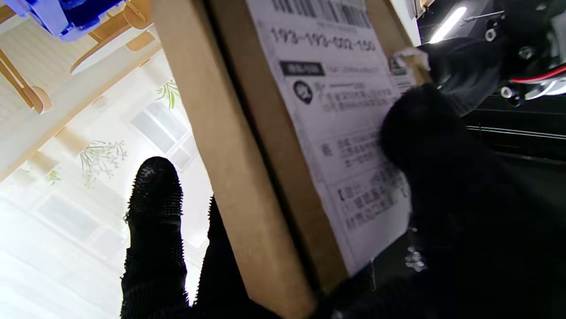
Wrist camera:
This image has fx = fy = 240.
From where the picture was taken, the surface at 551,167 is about 182.6 cm away.
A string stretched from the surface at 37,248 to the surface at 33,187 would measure 10.6 cm.
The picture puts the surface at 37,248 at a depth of 41.1 cm.
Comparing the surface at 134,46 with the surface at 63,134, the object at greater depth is the surface at 134,46.
